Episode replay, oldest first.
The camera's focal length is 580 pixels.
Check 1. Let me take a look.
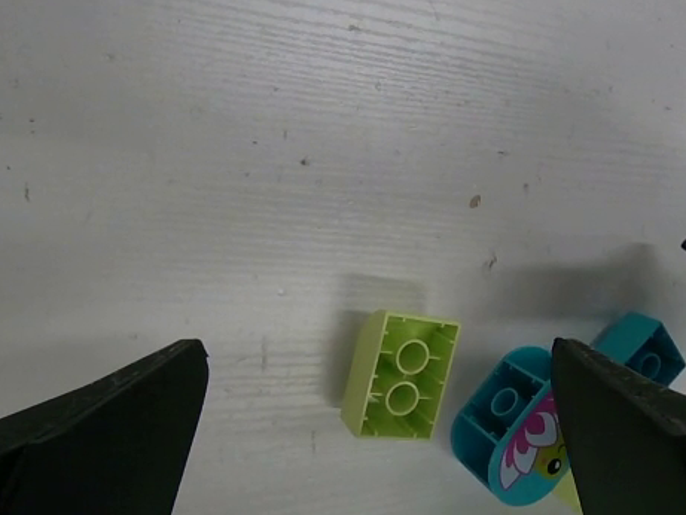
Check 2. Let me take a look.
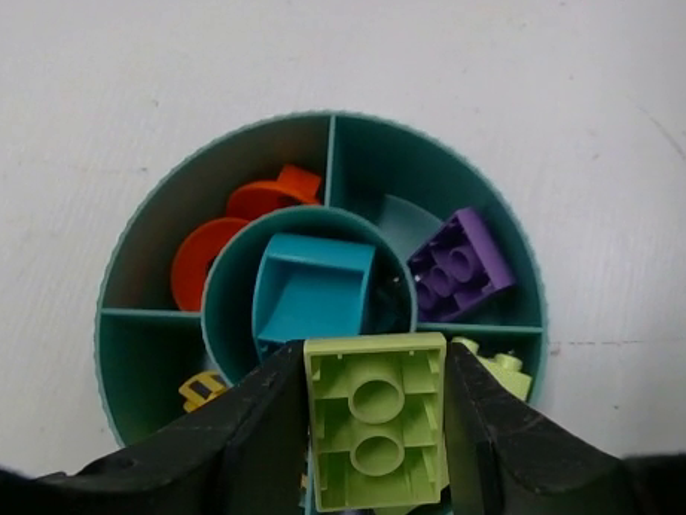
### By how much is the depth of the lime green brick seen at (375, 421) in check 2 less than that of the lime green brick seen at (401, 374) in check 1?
0.079 meters

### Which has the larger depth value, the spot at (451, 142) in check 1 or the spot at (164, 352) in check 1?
the spot at (451, 142) in check 1

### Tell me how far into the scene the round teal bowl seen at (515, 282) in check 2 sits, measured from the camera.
0.199 meters

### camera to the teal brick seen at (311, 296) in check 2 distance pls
0.176 meters

